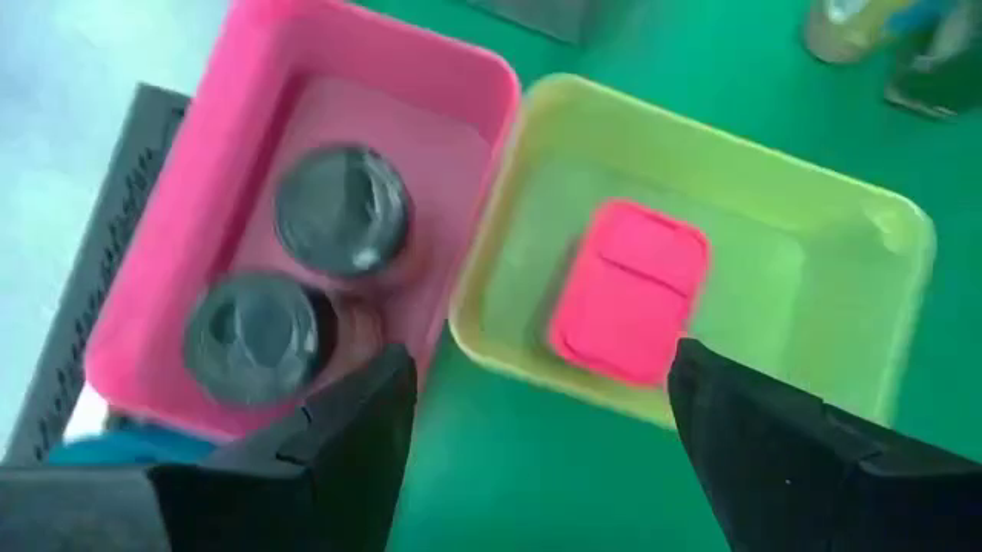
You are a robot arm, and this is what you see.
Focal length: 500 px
estimated width of the magenta-pink box (cm):
4.8
the magenta-pink box depth estimate (cm):
18.7
